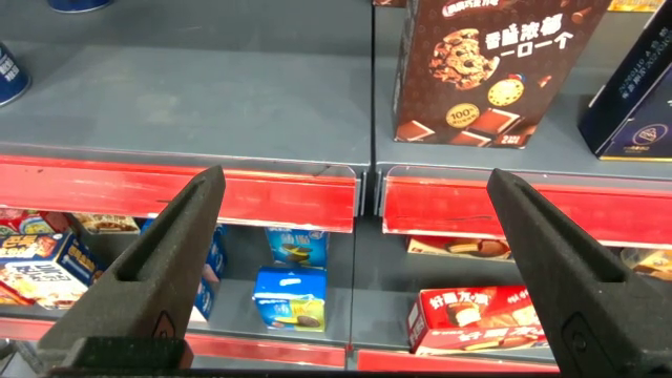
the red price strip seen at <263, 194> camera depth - 23.9 centimetres
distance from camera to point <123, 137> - 25.2 centimetres
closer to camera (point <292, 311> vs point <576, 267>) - Point <576, 267>
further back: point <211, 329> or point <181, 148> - Point <211, 329>
